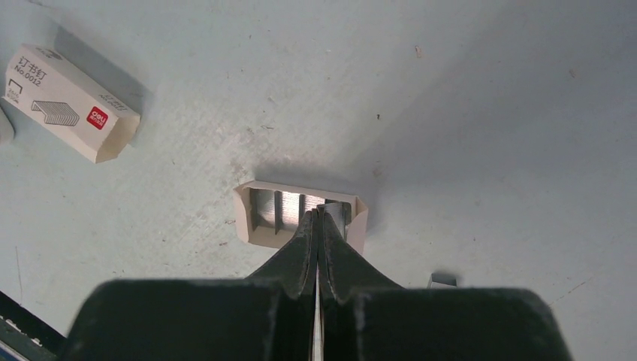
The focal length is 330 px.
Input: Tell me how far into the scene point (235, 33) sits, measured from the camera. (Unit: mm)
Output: around 138 mm
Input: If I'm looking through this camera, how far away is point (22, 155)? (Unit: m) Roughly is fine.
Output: around 0.20 m
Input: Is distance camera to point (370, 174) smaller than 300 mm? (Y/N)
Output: Y
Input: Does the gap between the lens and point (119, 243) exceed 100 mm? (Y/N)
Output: Y
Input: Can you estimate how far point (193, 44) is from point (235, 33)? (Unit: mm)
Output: around 22 mm
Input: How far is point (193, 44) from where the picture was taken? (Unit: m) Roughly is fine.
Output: around 0.14 m
